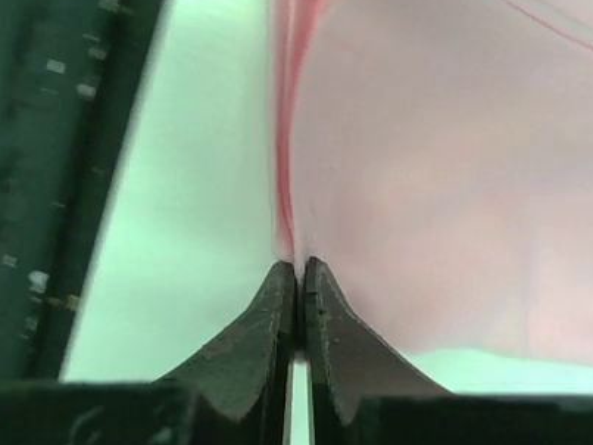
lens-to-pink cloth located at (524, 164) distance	7.1 in.
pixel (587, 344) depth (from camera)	8.1 in.
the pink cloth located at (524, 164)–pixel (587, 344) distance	3.0 in.
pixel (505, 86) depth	6.7 in.
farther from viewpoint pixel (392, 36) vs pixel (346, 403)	Pixel (392, 36).
